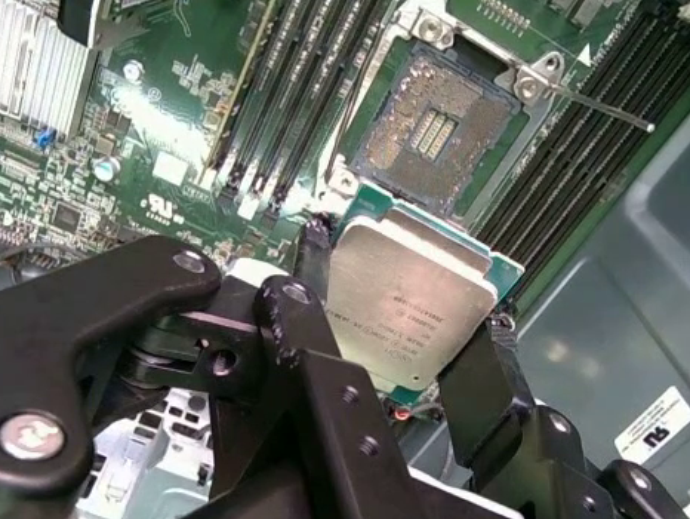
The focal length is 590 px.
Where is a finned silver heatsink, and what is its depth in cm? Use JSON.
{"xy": [24, 70], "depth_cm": 22.9}
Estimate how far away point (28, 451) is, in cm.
6.0
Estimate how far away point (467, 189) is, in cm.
26.3
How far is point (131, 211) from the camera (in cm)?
27.2
